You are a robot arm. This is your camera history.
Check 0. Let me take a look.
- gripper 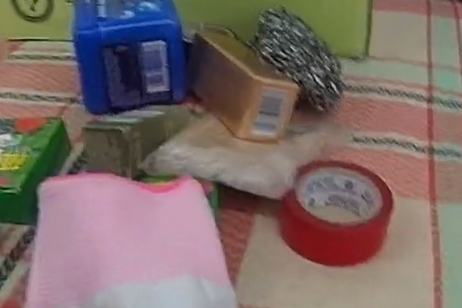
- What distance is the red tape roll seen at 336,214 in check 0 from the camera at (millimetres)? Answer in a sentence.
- Relative to the camera, the red tape roll seen at 336,214 in check 0 sits at a depth of 226 mm.
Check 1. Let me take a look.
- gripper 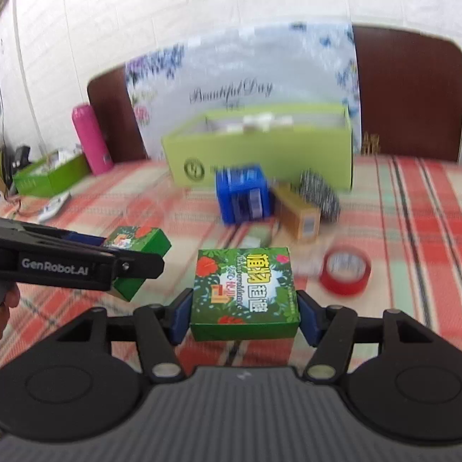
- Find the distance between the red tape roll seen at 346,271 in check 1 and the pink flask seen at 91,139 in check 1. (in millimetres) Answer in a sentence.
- From the red tape roll seen at 346,271 in check 1 to the pink flask seen at 91,139 in check 1 it is 654 mm.
